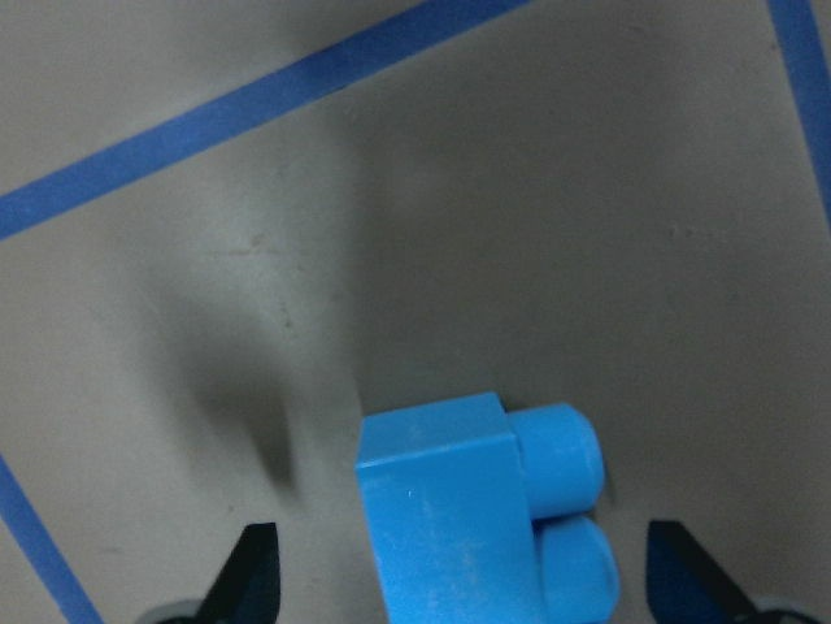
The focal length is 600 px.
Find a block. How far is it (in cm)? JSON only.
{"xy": [468, 506], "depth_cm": 13.9}
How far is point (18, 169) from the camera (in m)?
0.151
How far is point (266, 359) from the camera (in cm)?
16.2
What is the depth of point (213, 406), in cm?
16.5
